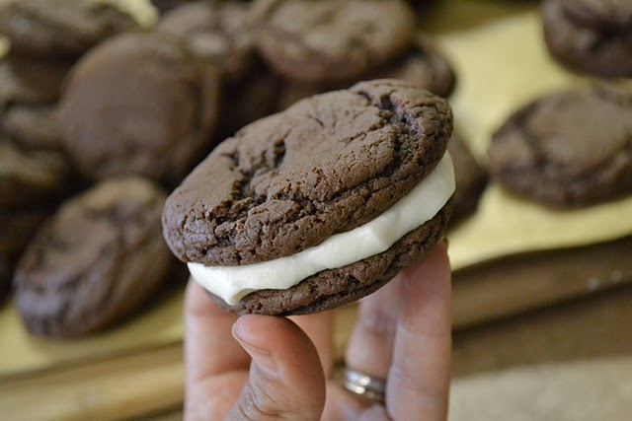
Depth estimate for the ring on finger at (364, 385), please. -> I'd say 0.255 meters.
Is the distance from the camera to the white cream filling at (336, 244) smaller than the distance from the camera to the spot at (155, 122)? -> yes
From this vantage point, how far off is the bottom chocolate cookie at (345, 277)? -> It's 0.199 meters away.
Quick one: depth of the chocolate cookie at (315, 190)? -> Somewhere near 0.194 meters.
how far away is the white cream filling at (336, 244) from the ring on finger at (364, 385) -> About 0.073 meters.
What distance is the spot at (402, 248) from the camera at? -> 0.201 meters, roughly.
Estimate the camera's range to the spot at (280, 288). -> It's about 0.201 meters away.
